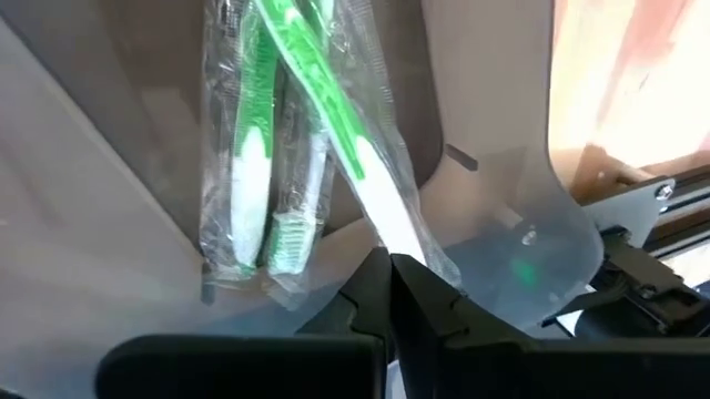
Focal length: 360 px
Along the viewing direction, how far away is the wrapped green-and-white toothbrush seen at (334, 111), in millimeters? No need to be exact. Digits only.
124
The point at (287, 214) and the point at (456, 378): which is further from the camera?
point at (287, 214)
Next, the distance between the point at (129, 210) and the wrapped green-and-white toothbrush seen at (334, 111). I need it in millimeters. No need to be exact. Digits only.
88
